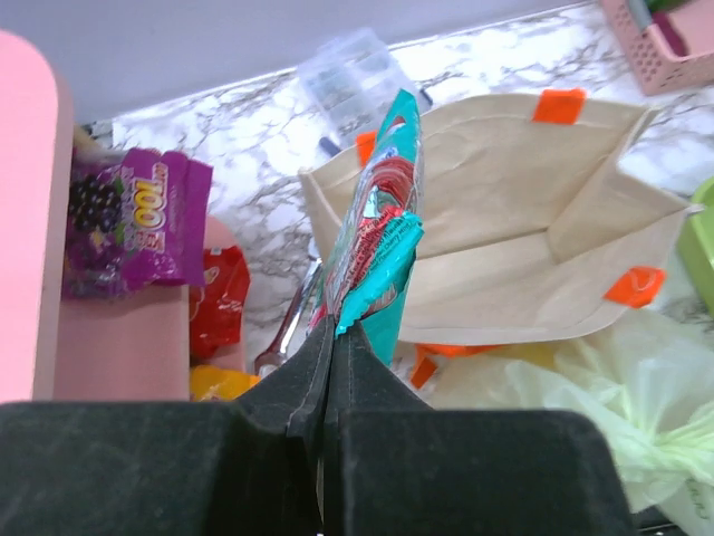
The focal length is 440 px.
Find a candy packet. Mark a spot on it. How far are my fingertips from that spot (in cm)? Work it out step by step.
Where the fingertips would meet: pixel (341, 328), depth ≈ 14.9 cm
Candy packet: pixel (137, 209), depth ≈ 37.3 cm
Forward = object depth - fingertip depth = 37.3 - 14.9 = 22.4 cm
Right of the fingertips ≈ -18.5 cm
Down from the fingertips ≈ -7.4 cm
Total distance = √(forward² + right² + down²) = √(22.4² + (-18.5)² + (-7.4)²) = 30.0 cm
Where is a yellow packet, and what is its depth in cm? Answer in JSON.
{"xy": [212, 382], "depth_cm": 50.2}
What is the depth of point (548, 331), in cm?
35.6
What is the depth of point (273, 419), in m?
0.07
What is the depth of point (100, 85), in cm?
68.1
